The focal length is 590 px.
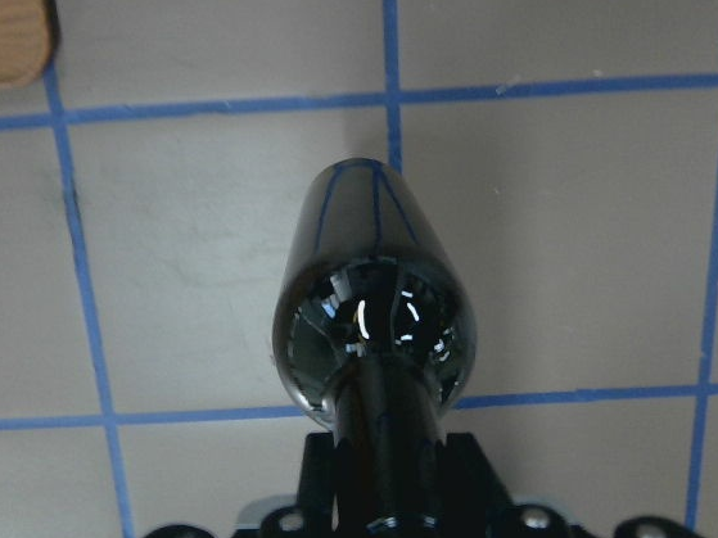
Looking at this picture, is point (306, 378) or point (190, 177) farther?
point (190, 177)

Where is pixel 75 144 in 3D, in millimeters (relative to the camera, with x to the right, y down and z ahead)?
(-205, -90, 423)

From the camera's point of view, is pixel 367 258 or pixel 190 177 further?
pixel 190 177

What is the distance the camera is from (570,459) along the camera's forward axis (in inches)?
19.63

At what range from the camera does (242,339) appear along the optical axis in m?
0.465

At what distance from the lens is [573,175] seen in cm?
43.6

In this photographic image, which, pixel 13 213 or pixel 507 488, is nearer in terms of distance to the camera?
pixel 13 213

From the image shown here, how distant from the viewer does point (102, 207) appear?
436mm

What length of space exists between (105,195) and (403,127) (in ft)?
0.736

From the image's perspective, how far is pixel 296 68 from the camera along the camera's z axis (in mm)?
412

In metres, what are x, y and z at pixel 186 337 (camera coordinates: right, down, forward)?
(-0.135, 0.053, 0.464)

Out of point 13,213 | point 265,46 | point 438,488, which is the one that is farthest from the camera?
point 13,213

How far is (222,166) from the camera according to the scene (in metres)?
0.429

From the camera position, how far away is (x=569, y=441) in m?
0.494

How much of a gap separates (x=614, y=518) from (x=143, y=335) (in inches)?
16.58

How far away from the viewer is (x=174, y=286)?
17.84 inches

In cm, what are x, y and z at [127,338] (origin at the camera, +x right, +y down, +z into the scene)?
(-18.1, 5.4, 46.4)

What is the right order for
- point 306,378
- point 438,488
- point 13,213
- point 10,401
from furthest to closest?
1. point 10,401
2. point 13,213
3. point 306,378
4. point 438,488

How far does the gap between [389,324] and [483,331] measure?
288mm

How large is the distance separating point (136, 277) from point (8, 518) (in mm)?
250

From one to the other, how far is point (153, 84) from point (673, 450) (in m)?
0.499

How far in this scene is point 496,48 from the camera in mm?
411

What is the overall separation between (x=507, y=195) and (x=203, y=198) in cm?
22.5
